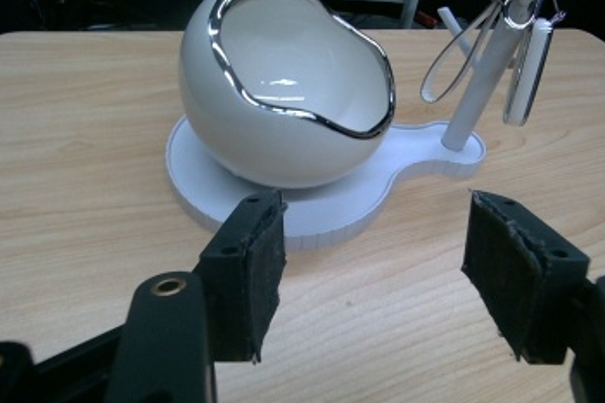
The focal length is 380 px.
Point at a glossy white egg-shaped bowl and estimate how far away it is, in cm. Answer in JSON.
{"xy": [287, 80], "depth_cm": 27.7}
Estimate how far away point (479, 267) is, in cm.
9.7
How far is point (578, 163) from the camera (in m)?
0.359
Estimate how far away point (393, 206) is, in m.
0.282
